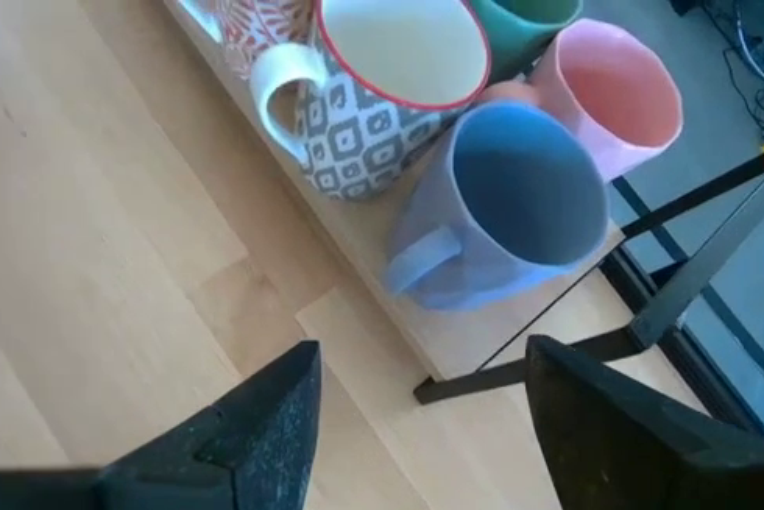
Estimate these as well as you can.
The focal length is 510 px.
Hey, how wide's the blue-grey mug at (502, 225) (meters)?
Maybe 0.082 meters.
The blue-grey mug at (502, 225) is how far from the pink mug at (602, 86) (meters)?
Roughly 0.113 meters.
